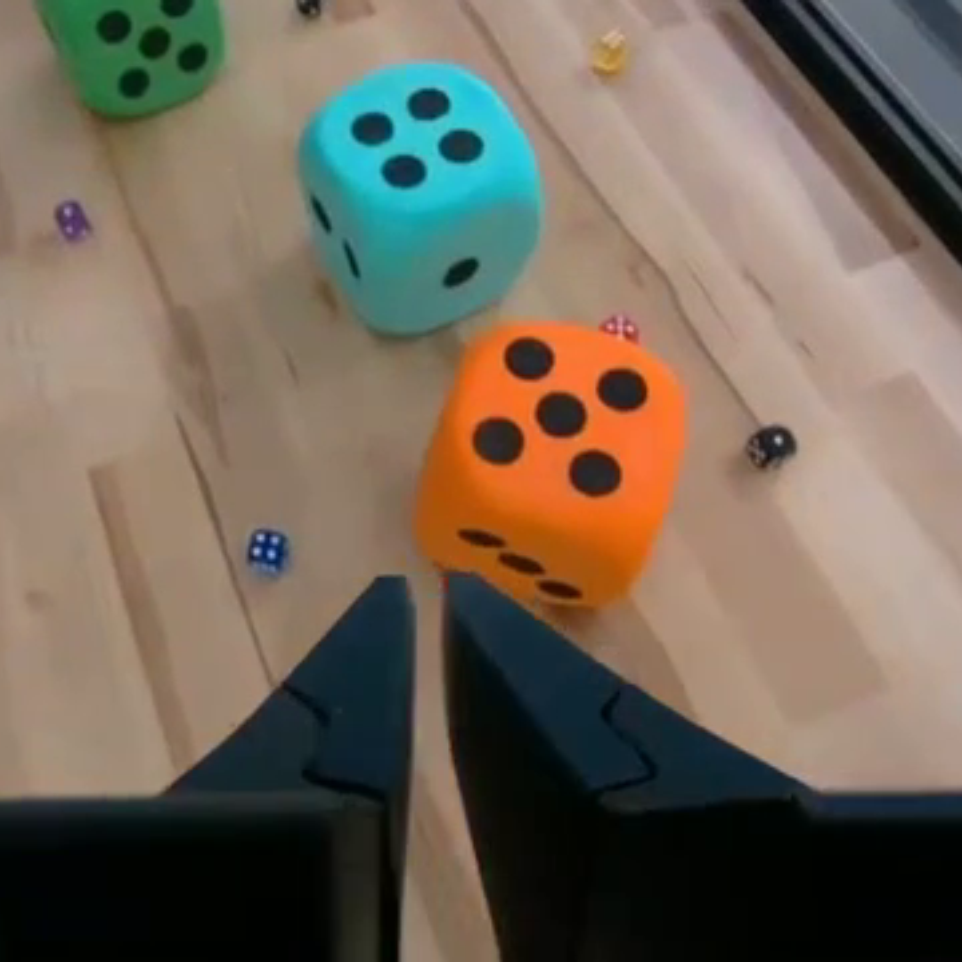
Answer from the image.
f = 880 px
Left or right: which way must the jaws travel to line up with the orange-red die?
right
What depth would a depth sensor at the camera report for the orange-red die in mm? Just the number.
281
